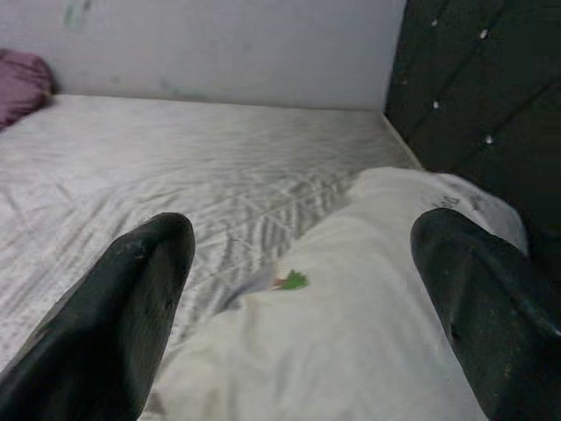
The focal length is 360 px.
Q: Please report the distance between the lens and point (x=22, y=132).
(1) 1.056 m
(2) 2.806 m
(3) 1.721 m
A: 1
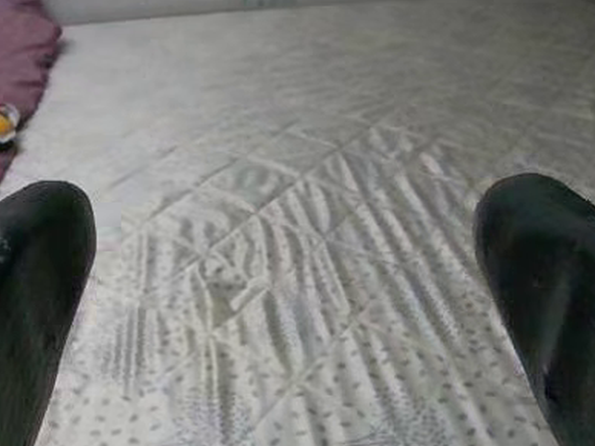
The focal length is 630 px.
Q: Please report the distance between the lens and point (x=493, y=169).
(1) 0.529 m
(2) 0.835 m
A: 2
